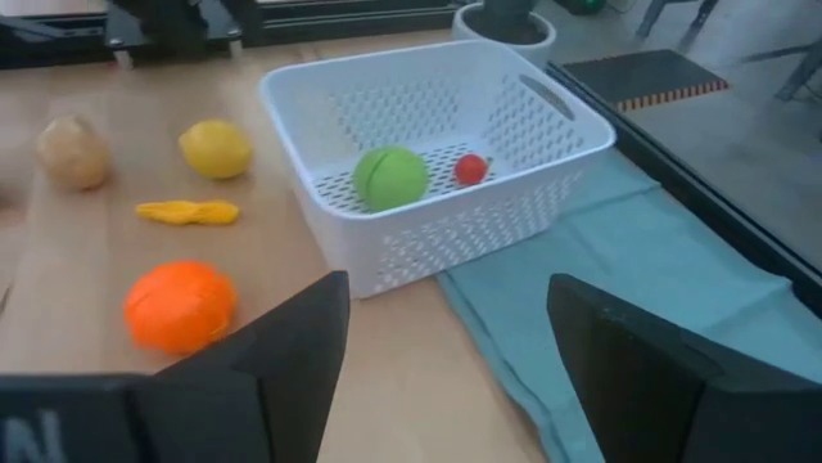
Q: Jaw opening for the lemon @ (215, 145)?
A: about 4.4 cm
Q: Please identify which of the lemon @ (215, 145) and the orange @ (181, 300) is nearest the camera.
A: the orange
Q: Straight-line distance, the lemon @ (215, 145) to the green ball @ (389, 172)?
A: about 12.9 cm
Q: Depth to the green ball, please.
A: about 28.6 cm
